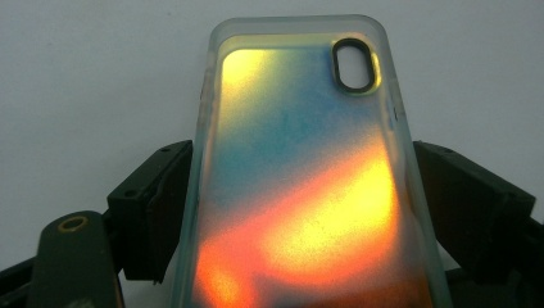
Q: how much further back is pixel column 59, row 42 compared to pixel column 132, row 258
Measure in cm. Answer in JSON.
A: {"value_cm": 6.5}
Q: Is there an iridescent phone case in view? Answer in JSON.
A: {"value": true}
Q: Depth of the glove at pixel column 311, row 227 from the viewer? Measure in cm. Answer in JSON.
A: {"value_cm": null}
